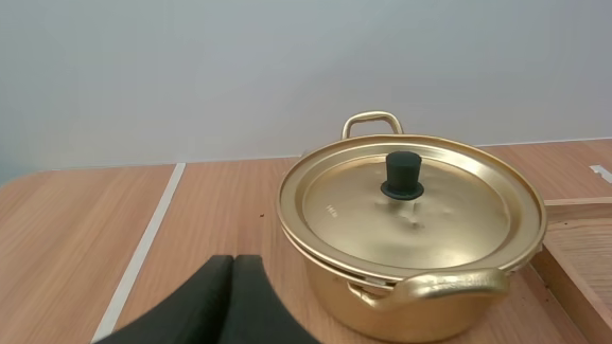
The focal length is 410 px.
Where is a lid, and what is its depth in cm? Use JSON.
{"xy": [446, 206], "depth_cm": 25.7}
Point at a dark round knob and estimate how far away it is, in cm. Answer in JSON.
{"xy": [403, 164], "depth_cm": 26.0}
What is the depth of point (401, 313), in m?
0.231
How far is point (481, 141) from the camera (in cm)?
47.8
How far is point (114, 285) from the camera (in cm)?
32.7
